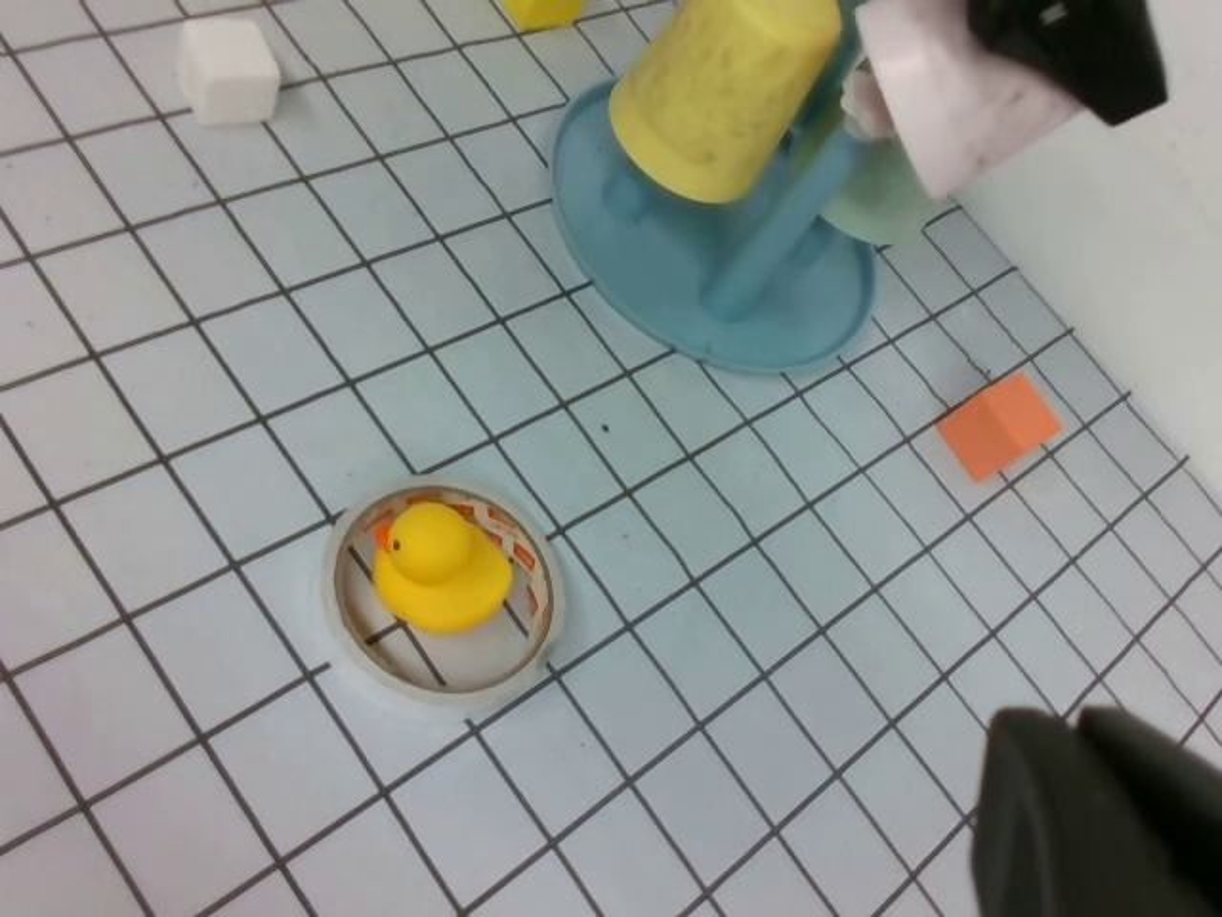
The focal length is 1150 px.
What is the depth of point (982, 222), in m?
0.703
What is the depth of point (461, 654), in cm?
43.4
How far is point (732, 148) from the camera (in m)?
0.512
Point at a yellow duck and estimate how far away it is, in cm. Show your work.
Location: (443, 577)
Edges: (389, 523), (485, 619)
Apparent span = √((485 − 389)² + (619 − 523)²) = 136 px
True span ≈ 5.1 cm
Distance from the camera = focal length × true span ÷ apparent span = 1150 × 5.1 ÷ 136 = 43.1 cm
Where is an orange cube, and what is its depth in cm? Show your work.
Location: (1007, 419)
Edges: (977, 393), (1019, 457)
Apparent span = √((1019 − 977)² + (457 − 393)²) = 77 px
True span ≈ 3.8 cm
Distance from the camera = focal length × true span ÷ apparent span = 1150 × 3.8 ÷ 77 = 56.8 cm
